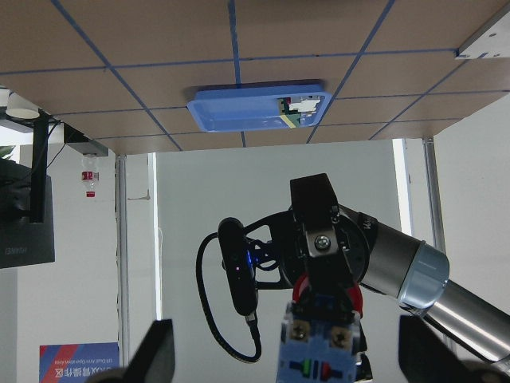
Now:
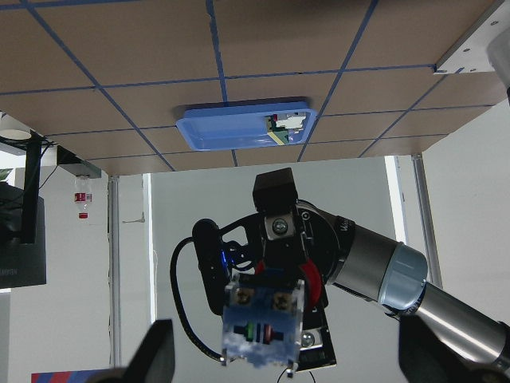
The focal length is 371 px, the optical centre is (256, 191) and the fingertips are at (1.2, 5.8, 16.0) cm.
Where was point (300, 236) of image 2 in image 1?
[343, 253]
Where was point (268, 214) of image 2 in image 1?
[308, 228]
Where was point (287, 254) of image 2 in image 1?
[329, 271]
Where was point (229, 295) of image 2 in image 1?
[285, 330]
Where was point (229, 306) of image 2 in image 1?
[285, 341]
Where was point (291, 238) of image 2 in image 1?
[334, 256]
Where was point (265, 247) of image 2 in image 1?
[307, 265]
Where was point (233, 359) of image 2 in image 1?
out of view
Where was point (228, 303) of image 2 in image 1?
[284, 338]
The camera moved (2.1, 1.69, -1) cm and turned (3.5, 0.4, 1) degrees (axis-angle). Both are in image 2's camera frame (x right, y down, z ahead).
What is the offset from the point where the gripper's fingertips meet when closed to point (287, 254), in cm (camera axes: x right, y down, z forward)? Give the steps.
Same point in image 1: (329, 271)
Lens distortion: small
With the camera's turn undone = (329, 271) rotated by (-3.5, -0.4, -1) degrees = (329, 294)
Disparity in x = 329 - 287 = 42 px
Pixels from centre = 329 - 256 = 73 px
Depth = (focal length * move right - pixels from centre * move ahead) / disparity = (371 * 2.1 - 73 * (-1)) / 42 = (779.1 - (-73)) / 42 = 852.1 / 42 = 20.3 cm
Right of the camera = (x - centre x) * depth / focal length = (287 - 256) * 20.3 / 371 = 1.7 cm
Down from the camera = (y - centre y) * depth / focal length = (254 - 191) * 20.3 / 371 = 3.4 cm
From the fingertips = (right, down, depth) - fingertips = (1.7, 3.4, 20.3) - (1.2, 5.8, 16.0) = (0.5, -2.4, 4.3) cm
If I closed now, would that point be between the fingertips? no
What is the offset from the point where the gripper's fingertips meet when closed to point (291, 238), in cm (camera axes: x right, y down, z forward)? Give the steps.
Same point in image 1: (334, 256)
Lens distortion: small
With the camera's turn undone = (334, 256) rotated by (-3.5, -0.4, -1) degrees = (334, 278)
Disparity in x = 334 - 291 = 43 px
Pixels from centre = 334 - 256 = 78 px
Depth = (focal length * move right - pixels from centre * move ahead) / disparity = (371 * 2.1 - 78 * (-1)) / 43 = (779.1 - (-78)) / 43 = 857.1 / 43 = 19.9 cm
Right of the camera = (x - centre x) * depth / focal length = (291 - 256) * 19.9 / 371 = 1.9 cm
Down from the camera = (y - centre y) * depth / focal length = (238 - 191) * 19.9 / 371 = 2.5 cm
From the fingertips = (right, down, depth) - fingertips = (1.9, 2.5, 19.9) - (1.2, 5.8, 16.0) = (0.7, -3.3, 3.9) cm
If I closed now, would that point be between the fingertips? no
